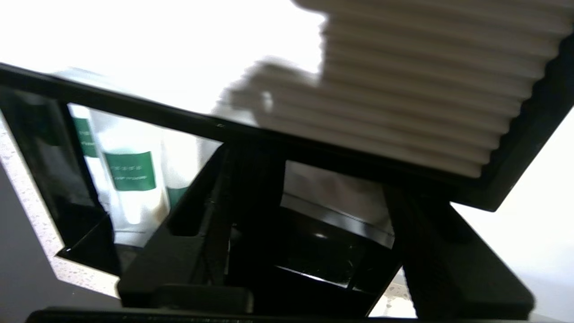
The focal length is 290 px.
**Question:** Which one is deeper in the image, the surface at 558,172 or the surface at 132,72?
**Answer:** The surface at 558,172, by depth.

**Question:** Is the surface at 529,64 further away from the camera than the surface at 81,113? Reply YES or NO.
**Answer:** NO.

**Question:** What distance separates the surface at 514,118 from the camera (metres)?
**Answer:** The depth is 0.080 metres.

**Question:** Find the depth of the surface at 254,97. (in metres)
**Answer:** Estimated at 0.094 metres.

